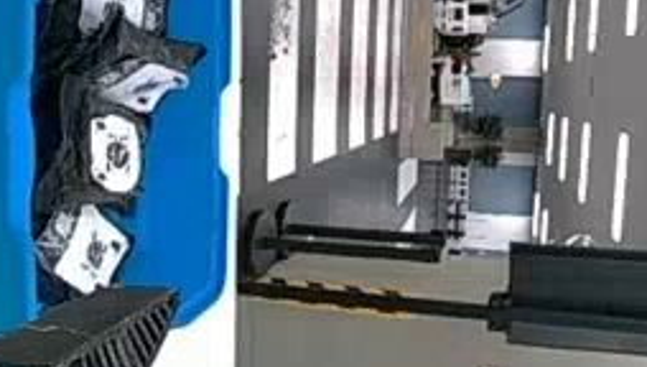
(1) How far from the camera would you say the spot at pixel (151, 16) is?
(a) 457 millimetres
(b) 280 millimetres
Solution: a
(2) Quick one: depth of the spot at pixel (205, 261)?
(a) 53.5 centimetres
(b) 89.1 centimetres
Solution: a
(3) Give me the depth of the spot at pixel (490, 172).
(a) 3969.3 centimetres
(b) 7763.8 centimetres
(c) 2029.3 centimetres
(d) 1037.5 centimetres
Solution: d
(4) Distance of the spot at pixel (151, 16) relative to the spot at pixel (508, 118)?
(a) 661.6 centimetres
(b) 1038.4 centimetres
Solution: b
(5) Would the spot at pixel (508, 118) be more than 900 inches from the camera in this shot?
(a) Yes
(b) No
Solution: b
